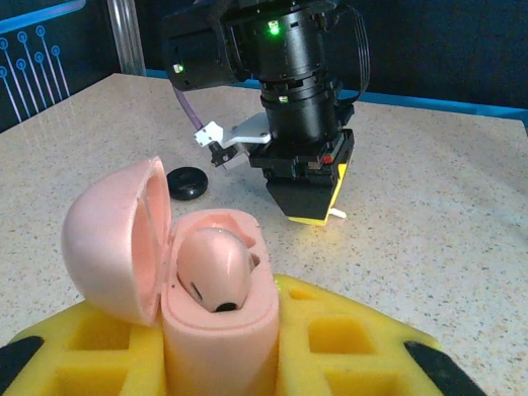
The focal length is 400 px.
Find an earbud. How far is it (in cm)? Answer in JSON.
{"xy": [215, 264], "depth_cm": 6.4}
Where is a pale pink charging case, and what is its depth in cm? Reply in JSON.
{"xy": [121, 241], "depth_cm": 5.8}
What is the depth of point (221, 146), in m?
0.372
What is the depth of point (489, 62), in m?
0.559
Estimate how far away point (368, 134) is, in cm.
52.3
